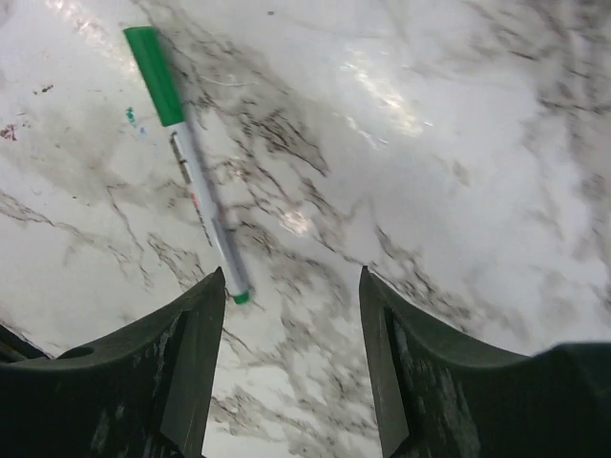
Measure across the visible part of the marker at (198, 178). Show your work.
Real size ≈ 14.1 cm
Edges: (138, 27), (247, 301)
Size in the image = √((247 - 138)² + (301 - 27)²) = 295 px
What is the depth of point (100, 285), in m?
0.213
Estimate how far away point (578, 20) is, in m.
0.160
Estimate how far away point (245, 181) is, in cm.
18.8
